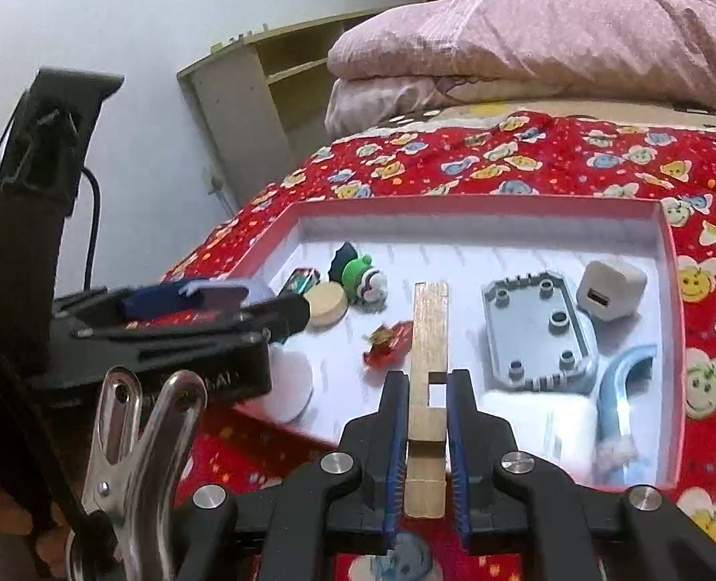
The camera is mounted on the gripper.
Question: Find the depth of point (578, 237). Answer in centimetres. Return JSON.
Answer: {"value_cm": 23.3}

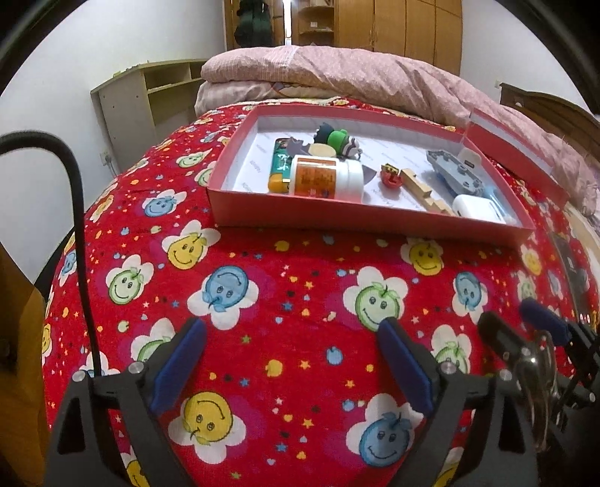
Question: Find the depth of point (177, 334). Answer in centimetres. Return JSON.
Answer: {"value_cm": 8.9}

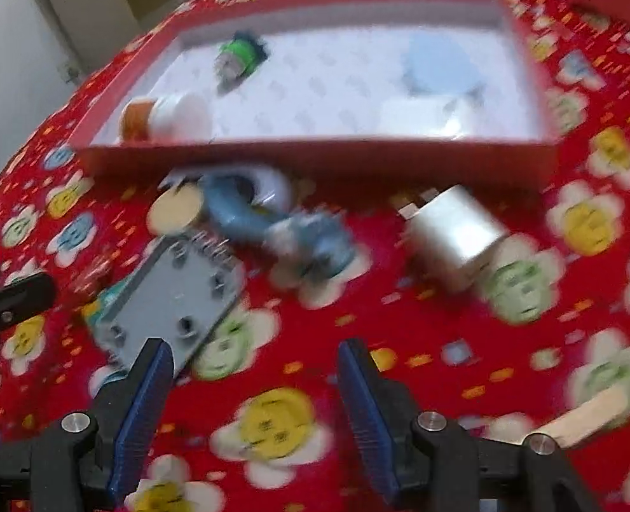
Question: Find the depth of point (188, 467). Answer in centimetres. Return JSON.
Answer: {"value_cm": 12.9}

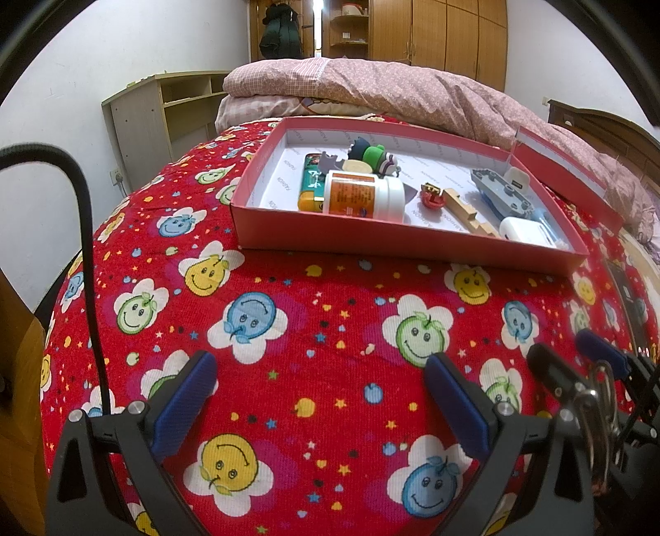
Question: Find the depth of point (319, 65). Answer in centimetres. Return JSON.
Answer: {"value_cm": 56.9}

